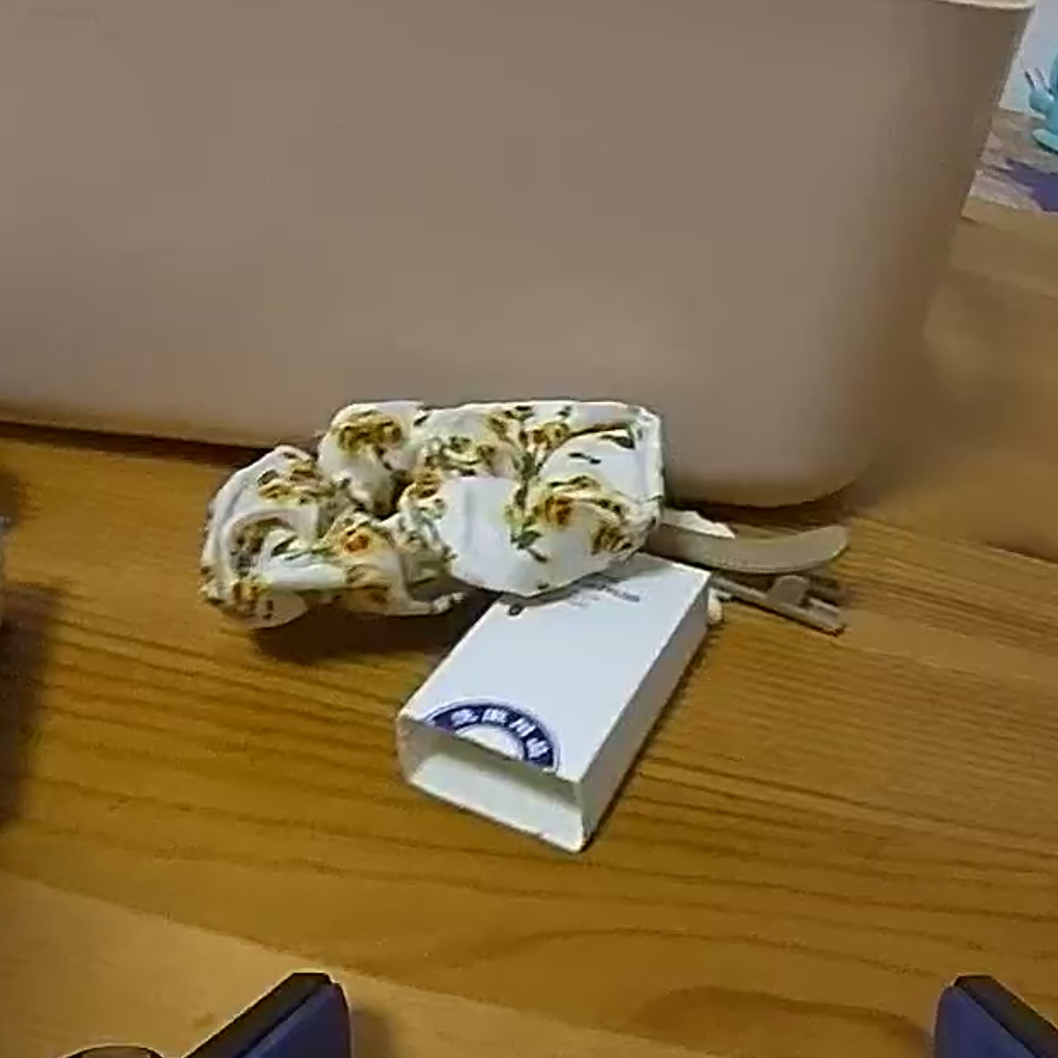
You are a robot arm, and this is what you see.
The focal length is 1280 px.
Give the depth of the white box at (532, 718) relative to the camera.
0.192m
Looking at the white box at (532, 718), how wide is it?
0.032m
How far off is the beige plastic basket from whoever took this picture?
0.200m
